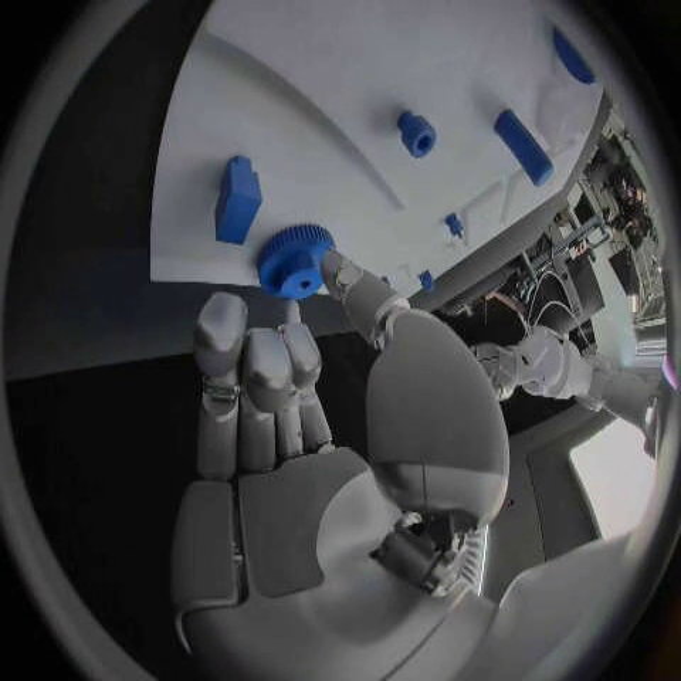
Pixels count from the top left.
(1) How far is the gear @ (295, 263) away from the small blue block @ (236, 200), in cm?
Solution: Roughly 6.2 centimetres in a straight line.
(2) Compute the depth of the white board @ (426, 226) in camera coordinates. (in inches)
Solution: The white board @ (426, 226) sits about 6.5 inches away.
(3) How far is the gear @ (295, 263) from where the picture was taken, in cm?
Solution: Looks like 11.8 centimetres.
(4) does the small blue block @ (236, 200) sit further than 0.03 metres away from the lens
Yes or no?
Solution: yes
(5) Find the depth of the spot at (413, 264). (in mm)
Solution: Approximately 237 millimetres.
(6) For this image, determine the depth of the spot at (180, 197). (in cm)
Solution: Close to 6.2 centimetres.
